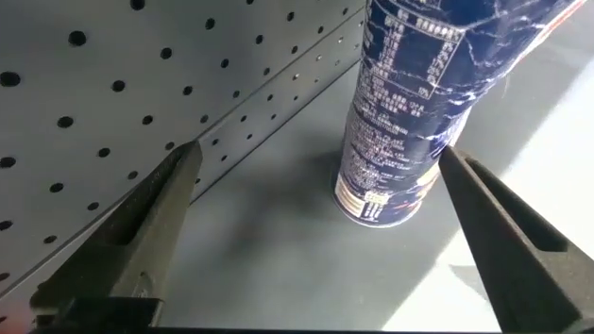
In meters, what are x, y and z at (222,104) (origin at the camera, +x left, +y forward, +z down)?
(0.045, 0.186, -0.038)

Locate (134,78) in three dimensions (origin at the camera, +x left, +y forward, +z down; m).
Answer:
(0.070, 0.133, -0.038)

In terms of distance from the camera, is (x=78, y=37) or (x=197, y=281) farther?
(x=197, y=281)

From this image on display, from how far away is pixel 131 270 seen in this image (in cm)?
7.5

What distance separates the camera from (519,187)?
0.711 ft

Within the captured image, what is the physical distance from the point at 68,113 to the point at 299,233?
0.525 feet

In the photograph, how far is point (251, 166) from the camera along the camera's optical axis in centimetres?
24.8

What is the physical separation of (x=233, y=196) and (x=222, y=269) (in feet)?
0.178

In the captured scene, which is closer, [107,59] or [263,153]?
[107,59]

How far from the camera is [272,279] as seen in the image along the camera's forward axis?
0.218m

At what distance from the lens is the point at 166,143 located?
0.172 meters

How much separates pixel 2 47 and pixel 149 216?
7.1cm

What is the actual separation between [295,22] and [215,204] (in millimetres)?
140

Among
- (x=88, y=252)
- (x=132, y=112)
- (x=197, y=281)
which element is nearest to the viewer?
(x=88, y=252)

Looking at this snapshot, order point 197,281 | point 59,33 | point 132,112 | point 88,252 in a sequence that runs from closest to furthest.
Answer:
point 88,252, point 59,33, point 132,112, point 197,281

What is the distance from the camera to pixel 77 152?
0.442 feet

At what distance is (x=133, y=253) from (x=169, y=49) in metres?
0.097

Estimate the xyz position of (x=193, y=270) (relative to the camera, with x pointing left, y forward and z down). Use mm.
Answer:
(74, 218, 74)

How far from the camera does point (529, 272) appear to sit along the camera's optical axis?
0.078m

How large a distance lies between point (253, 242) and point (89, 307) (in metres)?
0.170

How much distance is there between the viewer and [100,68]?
0.393 feet

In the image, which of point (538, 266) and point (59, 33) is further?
point (59, 33)

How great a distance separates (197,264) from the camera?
0.220 metres
